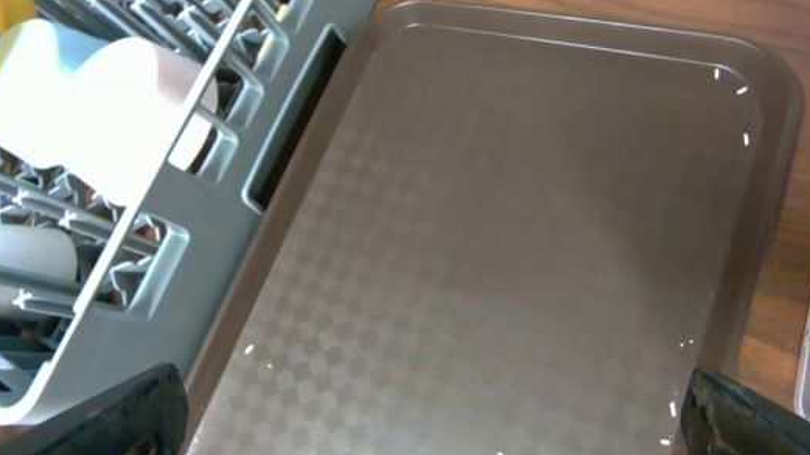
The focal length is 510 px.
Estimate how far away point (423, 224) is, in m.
0.335
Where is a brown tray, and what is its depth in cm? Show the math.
Pixel: (492, 288)
Edges: (254, 245), (747, 305)
Size in pixels = sqrt((747 - 254)^2 + (305 - 245)^2) = 497 px
Real size ≈ 31.0 cm
Depth = focal length * real size / size in pixels = 510 * 31.0 / 497 = 31.8 cm
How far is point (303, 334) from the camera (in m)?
0.336
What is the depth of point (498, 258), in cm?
31.2
